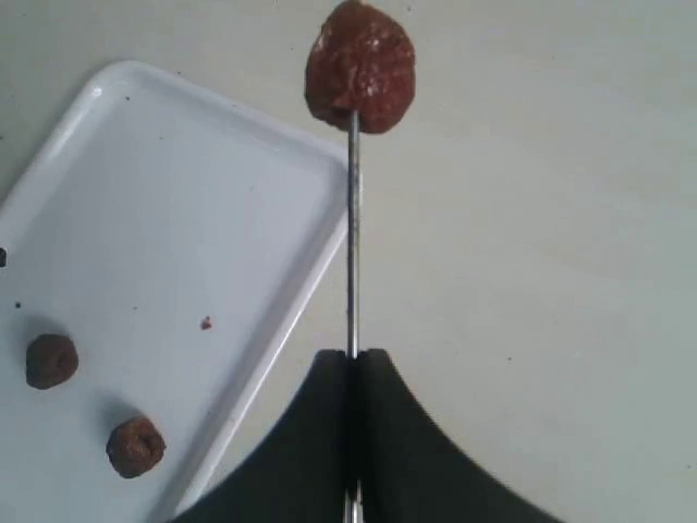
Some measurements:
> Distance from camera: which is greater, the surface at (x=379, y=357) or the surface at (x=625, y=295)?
The surface at (x=625, y=295).
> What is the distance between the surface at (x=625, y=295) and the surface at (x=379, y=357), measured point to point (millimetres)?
Roughly 172 mm.
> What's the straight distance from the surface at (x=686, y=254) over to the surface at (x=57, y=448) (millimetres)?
Roughly 312 mm.
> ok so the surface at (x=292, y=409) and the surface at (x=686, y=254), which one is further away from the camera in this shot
The surface at (x=686, y=254).
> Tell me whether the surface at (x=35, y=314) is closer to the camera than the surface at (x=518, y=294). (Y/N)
N.
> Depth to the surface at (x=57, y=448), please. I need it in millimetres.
Roughly 272 mm.
